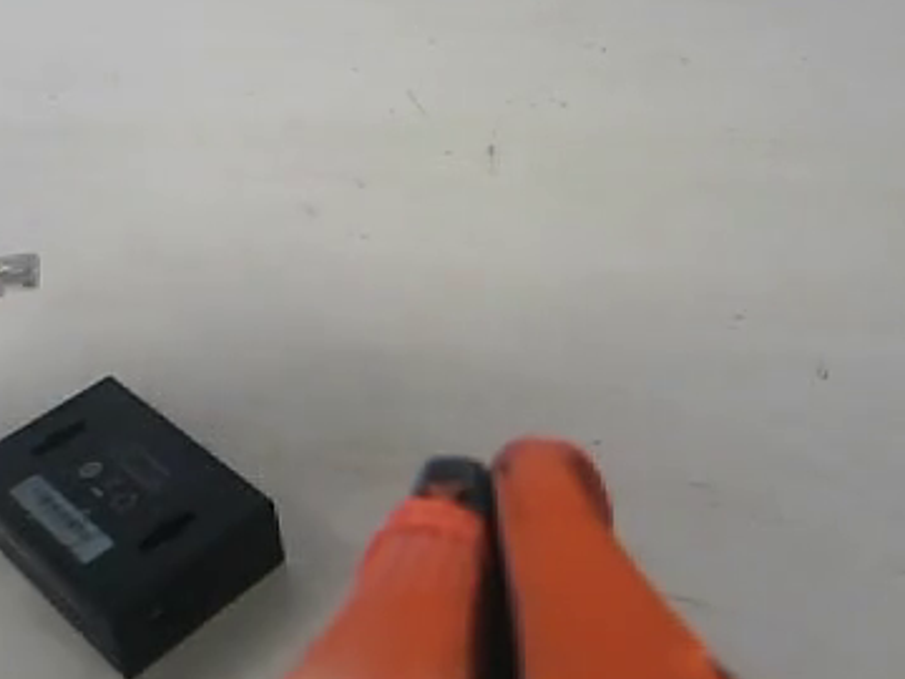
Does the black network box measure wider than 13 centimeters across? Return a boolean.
false
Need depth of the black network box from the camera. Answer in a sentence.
The distance between the lens and the black network box is 34.1 centimeters.
